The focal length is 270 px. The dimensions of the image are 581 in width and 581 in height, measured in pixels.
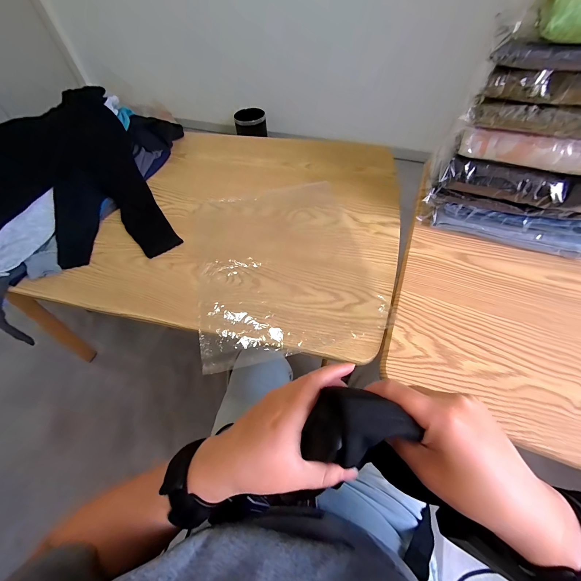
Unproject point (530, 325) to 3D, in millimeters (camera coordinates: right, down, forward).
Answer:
(348, 51, 391)

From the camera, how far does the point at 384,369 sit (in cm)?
36.7

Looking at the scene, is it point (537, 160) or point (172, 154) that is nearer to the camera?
point (537, 160)

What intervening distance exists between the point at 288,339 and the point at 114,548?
0.273m

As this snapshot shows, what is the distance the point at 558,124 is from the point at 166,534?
61.2 centimetres

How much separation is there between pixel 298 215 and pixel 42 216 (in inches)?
19.51

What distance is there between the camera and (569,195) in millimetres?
377

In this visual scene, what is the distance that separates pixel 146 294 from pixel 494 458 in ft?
1.619

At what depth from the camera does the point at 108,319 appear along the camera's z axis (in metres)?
1.341

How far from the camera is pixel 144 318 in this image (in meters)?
0.442

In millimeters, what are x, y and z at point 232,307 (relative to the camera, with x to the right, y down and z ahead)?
(-95, 28, 441)

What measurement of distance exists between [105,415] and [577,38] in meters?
1.568

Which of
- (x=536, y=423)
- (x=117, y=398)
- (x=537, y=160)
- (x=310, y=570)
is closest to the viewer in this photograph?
(x=310, y=570)

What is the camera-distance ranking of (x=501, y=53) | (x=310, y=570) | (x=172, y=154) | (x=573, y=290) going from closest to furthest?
(x=310, y=570) < (x=501, y=53) < (x=573, y=290) < (x=172, y=154)

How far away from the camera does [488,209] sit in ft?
1.476

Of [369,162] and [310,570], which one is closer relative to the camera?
[310,570]

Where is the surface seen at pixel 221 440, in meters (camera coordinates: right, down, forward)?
(-0.064, 0.139, 0.249)

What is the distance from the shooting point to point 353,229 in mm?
531

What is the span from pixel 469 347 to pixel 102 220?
2.363ft

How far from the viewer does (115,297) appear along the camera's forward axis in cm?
46.6

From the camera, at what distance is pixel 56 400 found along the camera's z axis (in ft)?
3.603

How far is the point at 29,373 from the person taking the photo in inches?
52.66

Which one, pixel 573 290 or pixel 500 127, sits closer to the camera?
pixel 500 127
